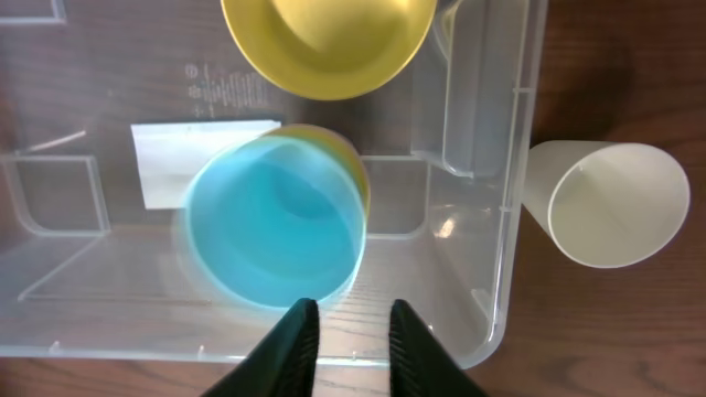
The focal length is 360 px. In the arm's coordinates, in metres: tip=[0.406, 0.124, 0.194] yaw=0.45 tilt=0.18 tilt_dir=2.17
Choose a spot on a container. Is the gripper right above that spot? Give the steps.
Container: at (114, 65)
Spot straight below the gripper: (357, 178)
Offset right in the picture ≈ -0.188 m
Offset up in the picture ≈ 0.086 m
Picture right, in the arm's axes = (cos(yaw), sin(yaw)) = (cos(0.45), sin(0.45)) = (0.900, 0.435)
Picture up, in the arm's axes = (-sin(yaw), cos(yaw)) = (-0.435, 0.900)
Move = offset right × picture right + offset up × picture up = -0.188 × (0.900, 0.435) + 0.086 × (-0.435, 0.900) = (-0.207, -0.004) m
New position = tip + move = (0.406, 0.124) + (-0.207, -0.004) = (0.199, 0.120) m
Length of the move = √((-0.207)² + (-0.004)²) = 0.207 m
Lined up (within 0.02 m)? 0.207 ≥ 0.02, so no
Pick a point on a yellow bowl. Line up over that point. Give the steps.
Yellow bowl: at (329, 47)
Spot straight below the gripper: (357, 178)
Offset right in the picture ≈ -0.021 m
Offset up in the picture ≈ 0.095 m
Picture right, in the arm's axes = (cos(yaw), sin(yaw)) = (cos(0.45), sin(0.45)) = (0.900, 0.435)
Picture up, in the arm's axes = (-sin(yaw), cos(yaw)) = (-0.435, 0.900)
Move = offset right × picture right + offset up × picture up = -0.021 × (0.900, 0.435) + 0.095 × (-0.435, 0.900) = (-0.060, 0.076) m
New position = tip + move = (0.406, 0.124) + (-0.060, 0.076) = (0.346, 0.200) m
Length of the move = √((-0.060)² + 0.076²) = 0.097 m
Already lined up (within 0.02 m)? 0.097 ≥ 0.02, so no
